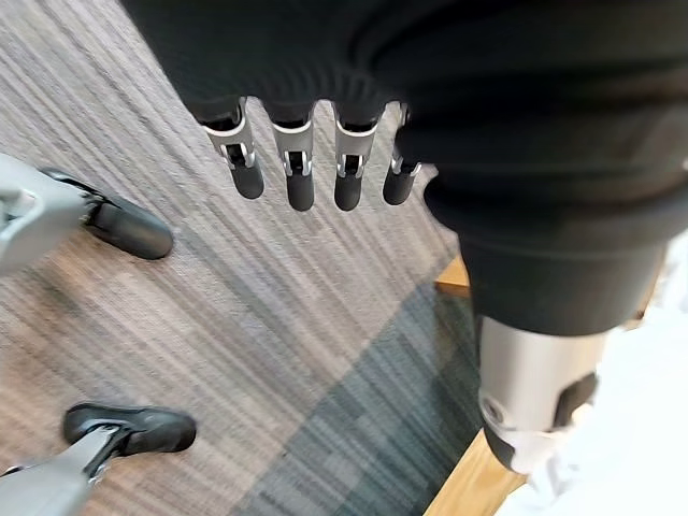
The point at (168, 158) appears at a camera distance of 0.529 metres.
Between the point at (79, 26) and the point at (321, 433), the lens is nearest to the point at (79, 26).
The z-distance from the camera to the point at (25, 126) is 0.459 metres.
